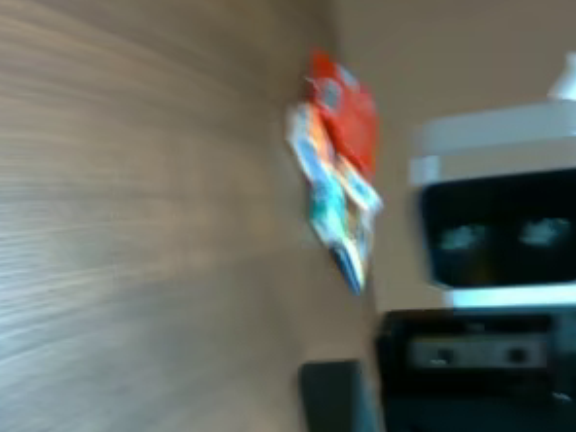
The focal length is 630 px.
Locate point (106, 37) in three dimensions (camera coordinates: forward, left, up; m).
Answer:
(0.364, 0.106, 0.103)

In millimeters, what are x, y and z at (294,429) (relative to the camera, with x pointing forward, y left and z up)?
(569, -5, -195)

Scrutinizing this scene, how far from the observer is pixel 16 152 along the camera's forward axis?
283 mm

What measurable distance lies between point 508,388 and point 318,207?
501 mm

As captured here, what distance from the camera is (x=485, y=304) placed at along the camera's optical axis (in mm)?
184

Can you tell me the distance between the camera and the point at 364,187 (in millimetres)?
745

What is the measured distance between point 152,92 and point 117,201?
0.089m

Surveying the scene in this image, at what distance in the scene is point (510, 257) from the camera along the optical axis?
0.168 metres

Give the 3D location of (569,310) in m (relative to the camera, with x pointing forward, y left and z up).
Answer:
(0.179, -0.077, -0.026)

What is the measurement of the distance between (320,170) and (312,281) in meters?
0.117

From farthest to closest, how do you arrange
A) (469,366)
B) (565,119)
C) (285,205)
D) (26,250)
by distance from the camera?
(285,205) > (26,250) > (469,366) > (565,119)

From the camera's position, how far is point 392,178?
88.8 centimetres

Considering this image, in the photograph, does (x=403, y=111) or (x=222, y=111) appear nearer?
(x=222, y=111)

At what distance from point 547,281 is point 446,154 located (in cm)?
5.0

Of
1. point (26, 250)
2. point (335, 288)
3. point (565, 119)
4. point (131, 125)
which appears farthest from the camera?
point (335, 288)

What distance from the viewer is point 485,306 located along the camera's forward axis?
185mm

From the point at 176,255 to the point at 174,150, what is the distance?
2.82 inches

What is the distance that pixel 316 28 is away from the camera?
0.811 m

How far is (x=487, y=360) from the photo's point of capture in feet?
0.598

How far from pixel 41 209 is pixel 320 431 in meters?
0.190

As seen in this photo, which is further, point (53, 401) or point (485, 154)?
point (53, 401)

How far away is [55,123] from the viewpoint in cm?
31.2

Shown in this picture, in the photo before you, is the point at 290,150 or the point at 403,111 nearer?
the point at 290,150
